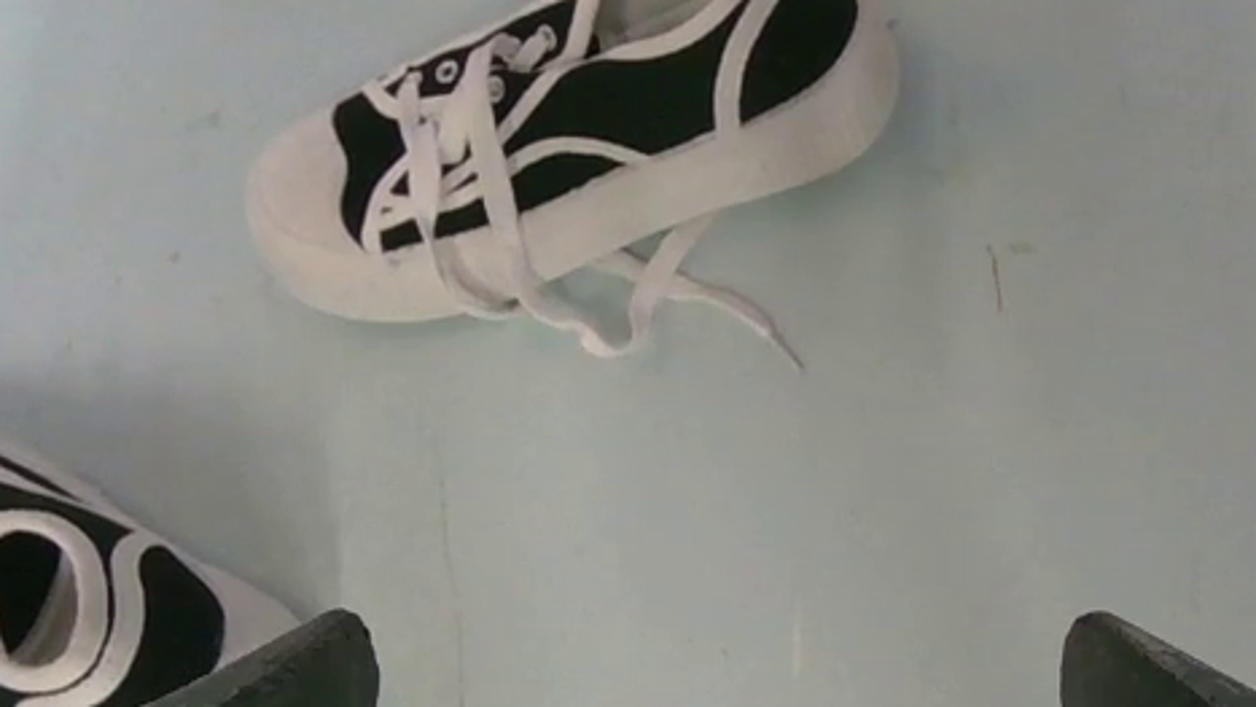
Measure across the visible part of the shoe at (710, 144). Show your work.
Physical size ≈ 20.8 cm
Endpoints: (382, 322), (893, 47)
Size in the image = √((893 - 382)² + (322 - 47)²) = 580 px
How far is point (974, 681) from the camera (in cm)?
34.4
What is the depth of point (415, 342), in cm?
44.0
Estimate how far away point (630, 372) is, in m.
0.413
